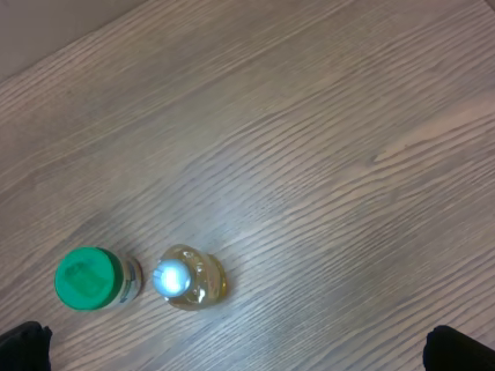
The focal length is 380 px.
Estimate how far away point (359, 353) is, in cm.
42.7
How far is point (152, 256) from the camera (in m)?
0.47
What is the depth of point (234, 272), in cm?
45.8
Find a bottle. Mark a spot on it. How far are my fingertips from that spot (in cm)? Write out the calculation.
Where the fingertips would meet: pixel (245, 344), depth ≈ 9.5 cm
Bottle: pixel (189, 279), depth ≈ 36.6 cm
Ahead = object depth - fingertip depth = 36.6 - 9.5 = 27.1 cm
Right of the fingertips ≈ -5.6 cm
Down from the fingertips ≈ 3.6 cm
Distance = √(ahead² + right² + down²) = √(27.1² + (-5.6)² + 3.6²) = 27.9 cm
